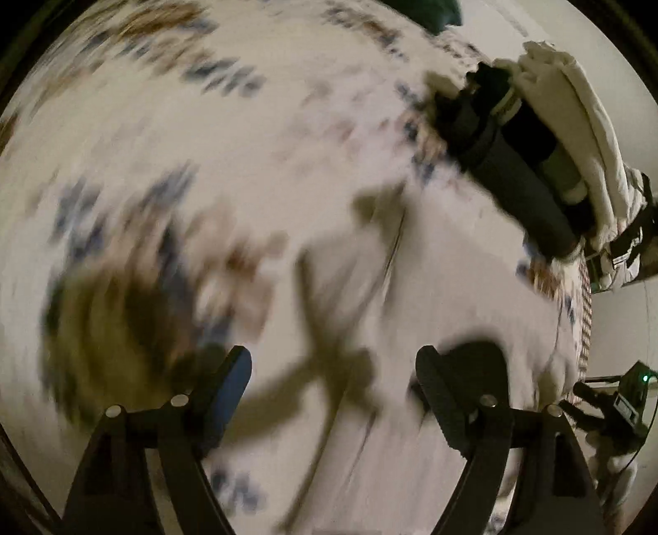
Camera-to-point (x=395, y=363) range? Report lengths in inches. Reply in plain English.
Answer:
Point (x=395, y=363) sits about 7.5 inches away.
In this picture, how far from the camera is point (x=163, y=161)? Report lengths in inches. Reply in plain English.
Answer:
Somewhere near 6.5 inches.
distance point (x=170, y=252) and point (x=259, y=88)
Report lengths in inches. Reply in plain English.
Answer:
roughly 7.6 inches
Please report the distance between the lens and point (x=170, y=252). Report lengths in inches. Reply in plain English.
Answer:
Looks like 6.1 inches.
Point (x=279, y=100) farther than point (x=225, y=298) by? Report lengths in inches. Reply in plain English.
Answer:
About 2.1 inches further away.
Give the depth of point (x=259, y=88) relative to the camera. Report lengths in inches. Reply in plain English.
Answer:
The camera is 8.4 inches from point (x=259, y=88).
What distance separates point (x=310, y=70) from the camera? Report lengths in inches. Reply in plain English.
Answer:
Maybe 9.7 inches.
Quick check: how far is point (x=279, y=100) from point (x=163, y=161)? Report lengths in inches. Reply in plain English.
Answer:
Looks like 5.2 inches.
